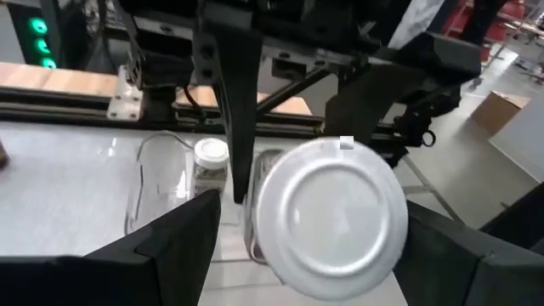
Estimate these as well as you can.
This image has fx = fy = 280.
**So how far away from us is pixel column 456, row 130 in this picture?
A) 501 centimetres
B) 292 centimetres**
B)

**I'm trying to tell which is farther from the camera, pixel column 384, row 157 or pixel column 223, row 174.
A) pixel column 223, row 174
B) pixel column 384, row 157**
B)

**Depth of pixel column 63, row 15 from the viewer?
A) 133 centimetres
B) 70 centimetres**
A)

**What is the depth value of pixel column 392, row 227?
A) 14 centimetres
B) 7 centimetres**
B)

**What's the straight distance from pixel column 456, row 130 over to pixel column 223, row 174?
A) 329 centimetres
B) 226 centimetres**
A)

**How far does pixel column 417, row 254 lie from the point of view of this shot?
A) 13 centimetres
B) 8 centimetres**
B)

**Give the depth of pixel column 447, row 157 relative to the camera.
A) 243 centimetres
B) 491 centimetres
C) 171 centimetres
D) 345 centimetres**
A)

